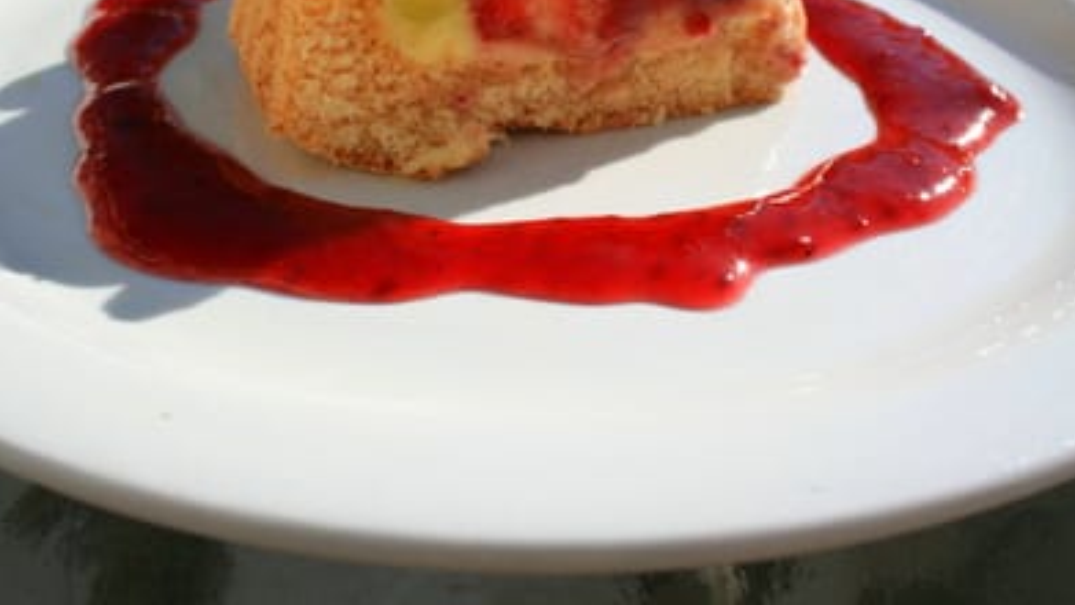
sensor-to-spot at (556, 42) distance: 348 millimeters
distance from camera to the golden sponge crust: 351 millimeters
the golden sponge crust @ (488, 83)–the red fruit sauce @ (521, 259) distance: 46 millimeters
